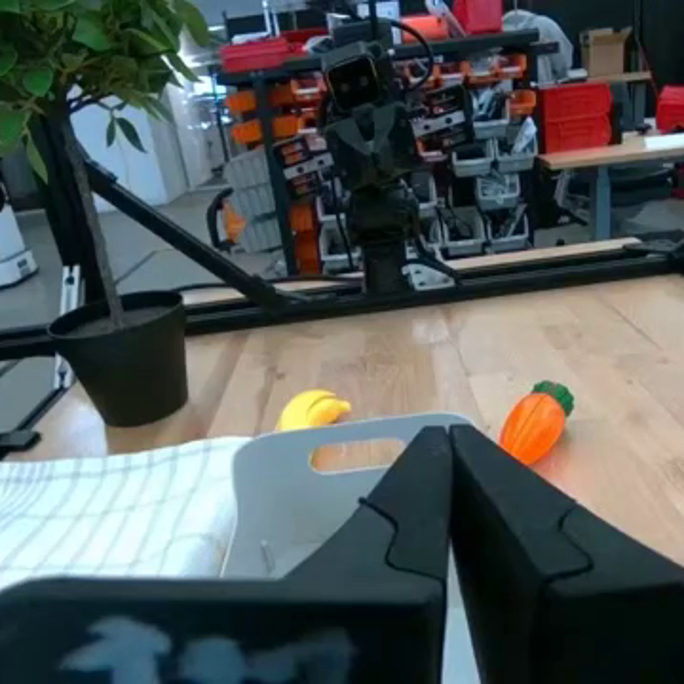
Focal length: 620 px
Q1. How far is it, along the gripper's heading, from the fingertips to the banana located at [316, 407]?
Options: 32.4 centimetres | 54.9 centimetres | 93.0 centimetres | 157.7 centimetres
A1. 32.4 centimetres

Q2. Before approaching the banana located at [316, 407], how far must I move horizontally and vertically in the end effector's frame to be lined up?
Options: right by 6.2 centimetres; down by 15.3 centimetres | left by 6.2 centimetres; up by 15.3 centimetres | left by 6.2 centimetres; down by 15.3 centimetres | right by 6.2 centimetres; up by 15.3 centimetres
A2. left by 6.2 centimetres; down by 15.3 centimetres

